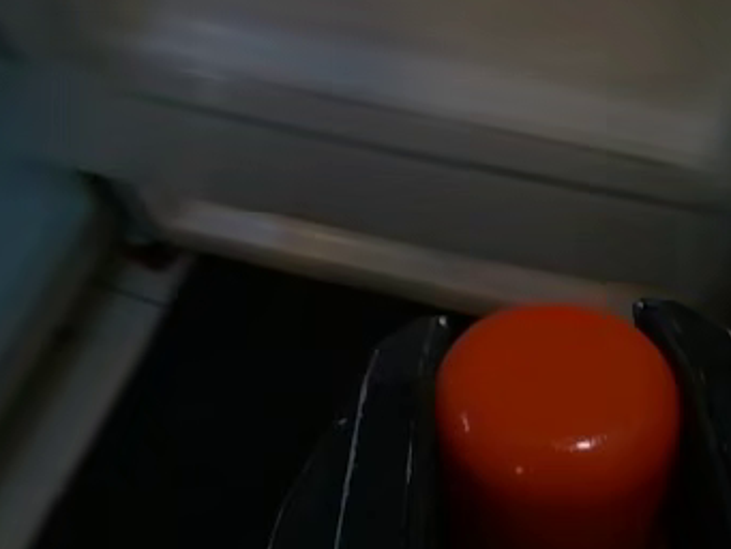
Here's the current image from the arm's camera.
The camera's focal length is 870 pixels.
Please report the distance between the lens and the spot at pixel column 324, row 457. 7.8 centimeters
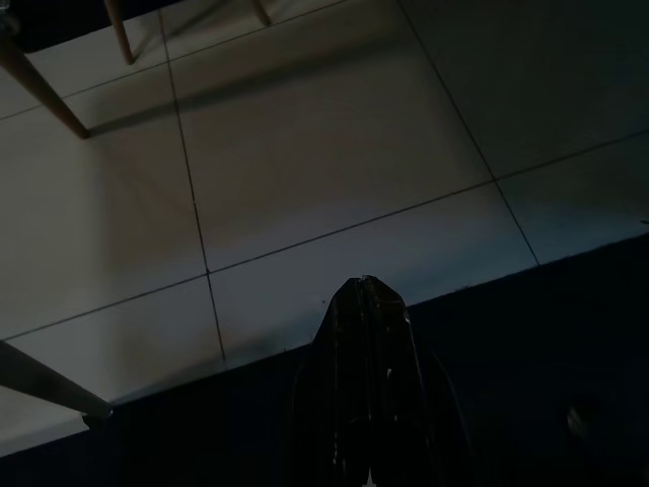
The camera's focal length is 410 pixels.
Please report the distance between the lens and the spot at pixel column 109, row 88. 98.9 centimeters
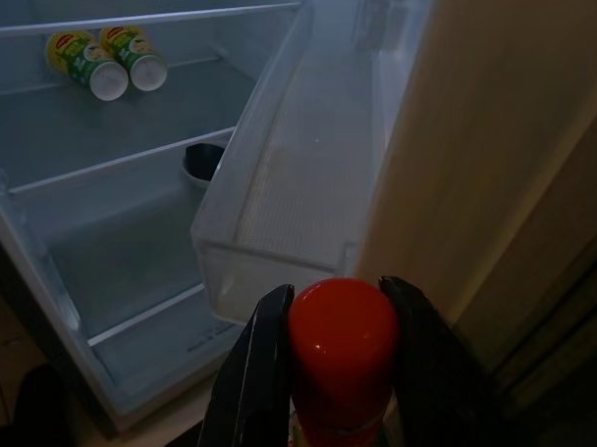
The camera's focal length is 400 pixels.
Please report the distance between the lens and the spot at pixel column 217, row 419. 6.6 centimeters
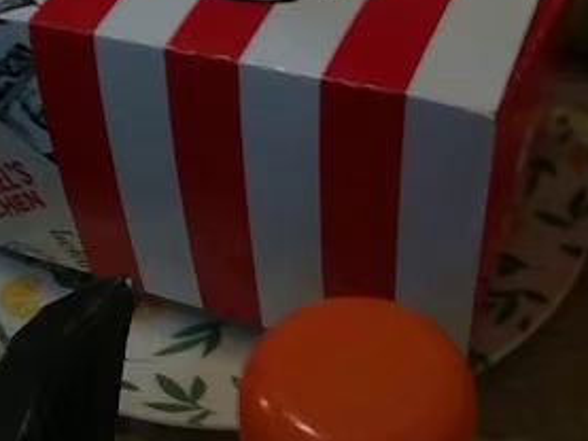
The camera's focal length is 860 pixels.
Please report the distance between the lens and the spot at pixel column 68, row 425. 8.4 centimeters
